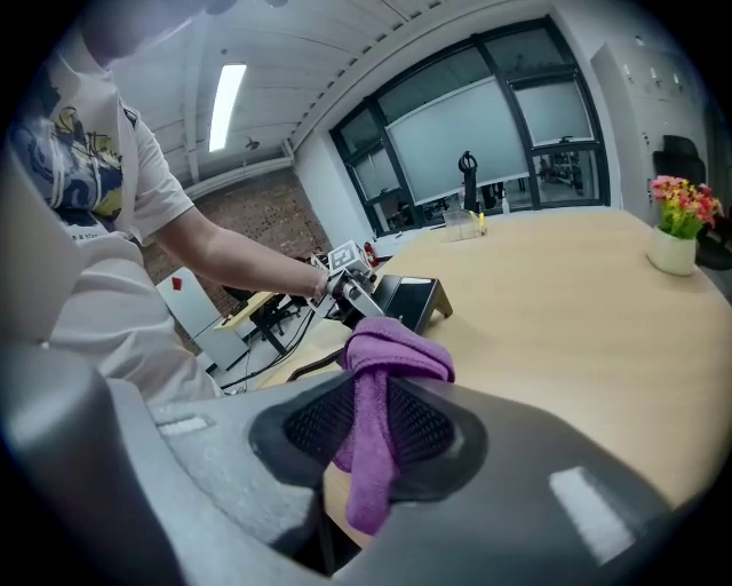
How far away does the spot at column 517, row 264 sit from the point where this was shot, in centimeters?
34.2 centimeters
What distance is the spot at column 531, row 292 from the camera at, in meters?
0.260 meters
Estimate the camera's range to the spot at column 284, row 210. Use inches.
110.7 inches
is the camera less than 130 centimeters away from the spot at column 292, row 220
no
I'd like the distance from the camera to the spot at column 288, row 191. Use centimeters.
283.2 centimeters
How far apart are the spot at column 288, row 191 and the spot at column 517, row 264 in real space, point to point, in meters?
3.611 meters
